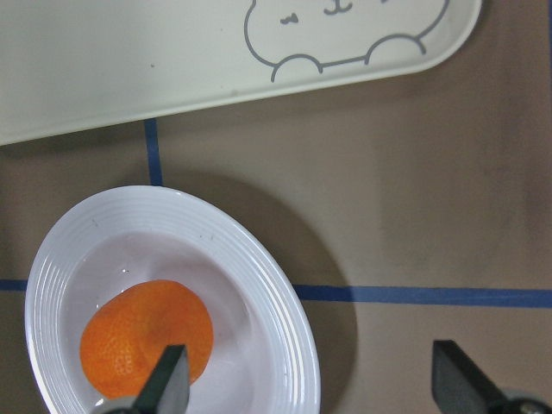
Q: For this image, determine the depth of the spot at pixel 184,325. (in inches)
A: 9 inches
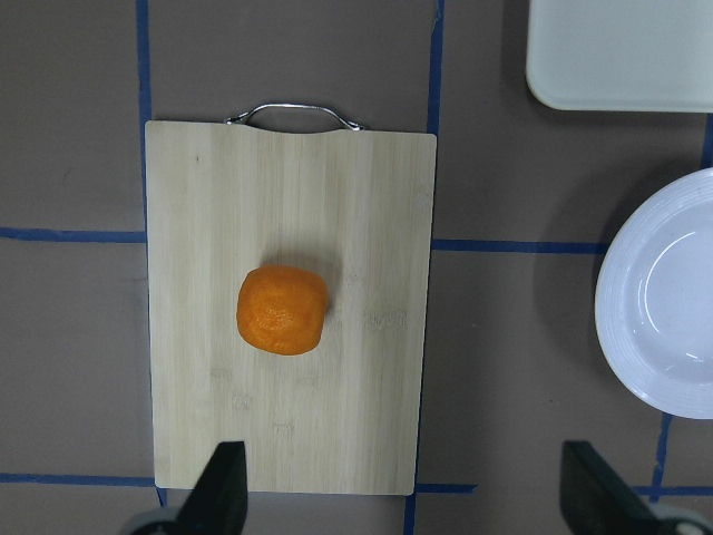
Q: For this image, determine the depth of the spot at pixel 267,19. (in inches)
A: 17 inches
